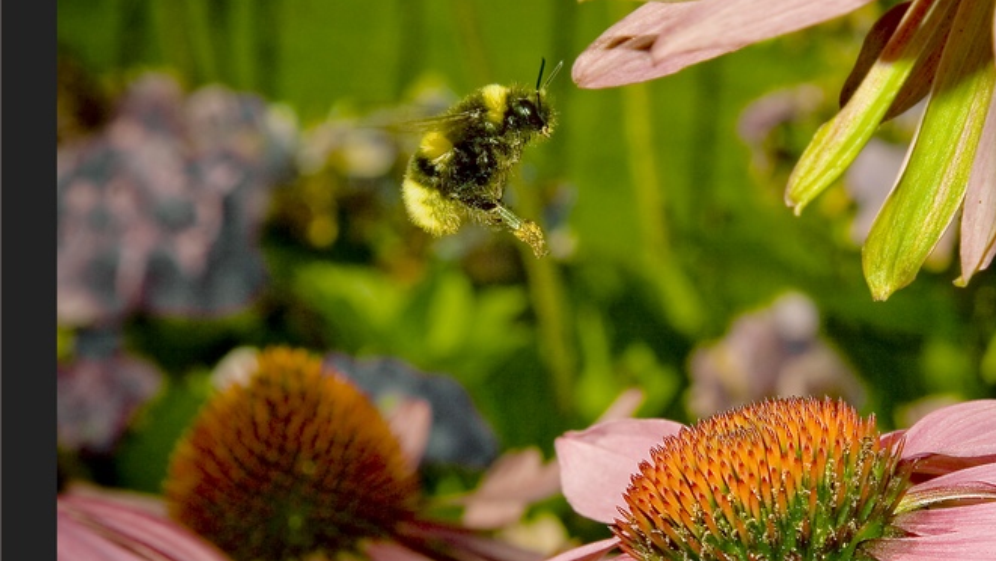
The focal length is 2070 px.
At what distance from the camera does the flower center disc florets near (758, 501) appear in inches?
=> 9.0 inches
